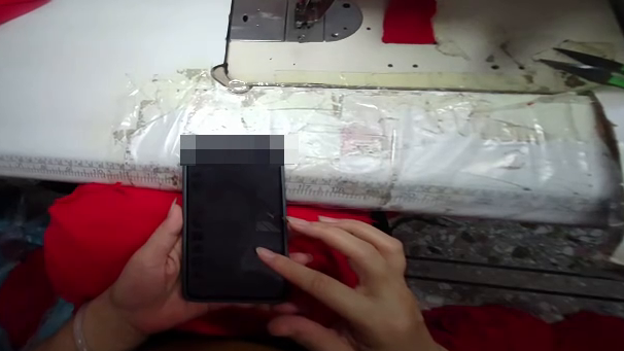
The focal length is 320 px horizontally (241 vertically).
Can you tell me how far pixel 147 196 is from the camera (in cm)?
25.0

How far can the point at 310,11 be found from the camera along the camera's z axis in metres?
0.296

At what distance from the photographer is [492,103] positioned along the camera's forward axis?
0.322 metres

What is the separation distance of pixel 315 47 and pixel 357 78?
0.172ft

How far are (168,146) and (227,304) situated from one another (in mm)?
175

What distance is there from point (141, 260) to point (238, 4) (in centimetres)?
31.5

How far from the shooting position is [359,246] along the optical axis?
0.772 ft

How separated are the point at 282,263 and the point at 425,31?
0.278 metres

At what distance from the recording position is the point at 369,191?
0.986 ft

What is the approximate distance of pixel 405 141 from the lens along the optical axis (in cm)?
30.2

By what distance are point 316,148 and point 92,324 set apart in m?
0.257

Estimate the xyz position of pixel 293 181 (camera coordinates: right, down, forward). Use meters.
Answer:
(-0.016, 0.007, 0.282)

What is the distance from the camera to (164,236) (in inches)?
8.90

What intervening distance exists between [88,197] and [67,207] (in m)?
0.021

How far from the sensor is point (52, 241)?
0.731 feet

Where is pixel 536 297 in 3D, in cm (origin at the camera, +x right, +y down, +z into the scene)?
(52.7, 41.5, 120.2)

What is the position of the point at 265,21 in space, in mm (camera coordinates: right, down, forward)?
(-37, -187, 292)

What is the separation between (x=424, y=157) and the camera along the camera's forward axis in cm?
30.3
